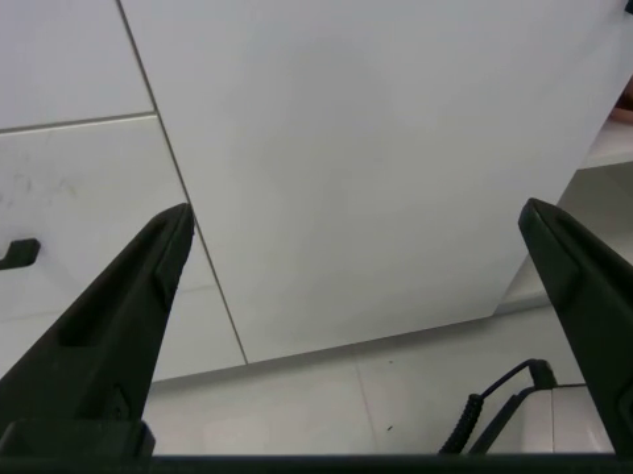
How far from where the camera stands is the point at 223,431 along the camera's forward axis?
669 millimetres

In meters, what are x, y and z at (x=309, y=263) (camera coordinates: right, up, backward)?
(-0.007, -0.028, -0.448)

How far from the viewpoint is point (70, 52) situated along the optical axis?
24.4 centimetres

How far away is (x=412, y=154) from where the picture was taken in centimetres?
36.1

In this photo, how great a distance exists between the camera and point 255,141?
0.315 m

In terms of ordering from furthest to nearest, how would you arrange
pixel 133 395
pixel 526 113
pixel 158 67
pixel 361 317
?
pixel 361 317 > pixel 526 113 > pixel 158 67 > pixel 133 395

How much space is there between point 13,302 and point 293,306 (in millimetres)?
277

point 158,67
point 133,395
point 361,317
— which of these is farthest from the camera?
point 361,317

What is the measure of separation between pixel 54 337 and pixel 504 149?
38.6 centimetres

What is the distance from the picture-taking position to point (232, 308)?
484mm

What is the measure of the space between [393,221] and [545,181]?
0.164 metres

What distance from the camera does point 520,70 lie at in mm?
320

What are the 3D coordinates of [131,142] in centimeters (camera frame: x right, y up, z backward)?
(-12.5, 6.4, -29.5)

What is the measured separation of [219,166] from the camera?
325mm

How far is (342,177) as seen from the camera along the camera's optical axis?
0.362 metres

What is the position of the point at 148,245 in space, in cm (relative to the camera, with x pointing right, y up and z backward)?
(-4.1, -0.2, -10.7)

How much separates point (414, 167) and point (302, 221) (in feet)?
0.364

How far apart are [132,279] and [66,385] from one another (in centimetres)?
2.9

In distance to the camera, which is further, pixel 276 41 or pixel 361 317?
pixel 361 317

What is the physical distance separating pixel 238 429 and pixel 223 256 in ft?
1.271

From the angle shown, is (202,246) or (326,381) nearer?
(202,246)

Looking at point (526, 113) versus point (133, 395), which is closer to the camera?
point (133, 395)

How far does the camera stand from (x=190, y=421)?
68.0cm
